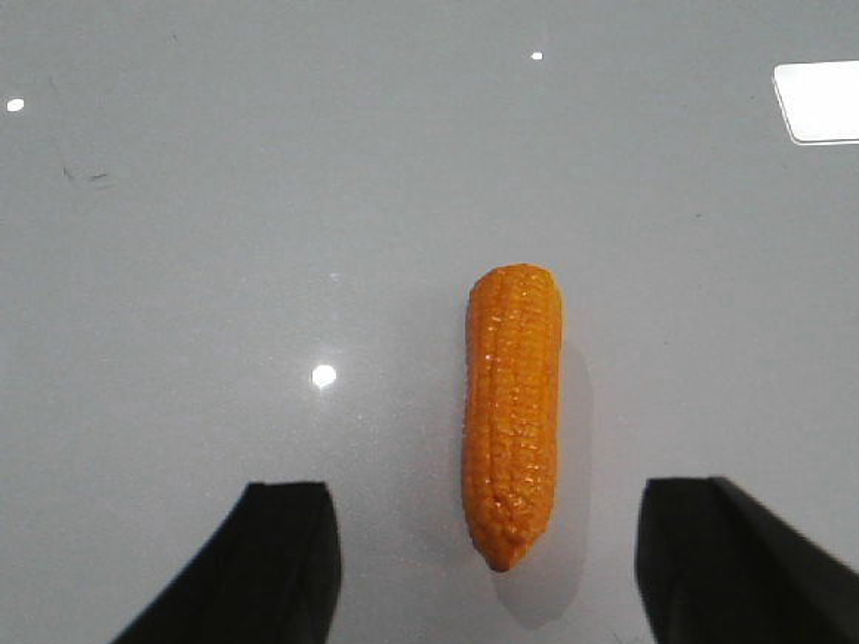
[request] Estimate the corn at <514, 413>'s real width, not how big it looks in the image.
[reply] Around 3.8 centimetres across.
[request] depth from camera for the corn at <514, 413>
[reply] Somewhere near 29.3 centimetres.
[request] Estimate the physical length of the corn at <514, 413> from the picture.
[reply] I make the corn at <514, 413> about 13.3 centimetres.
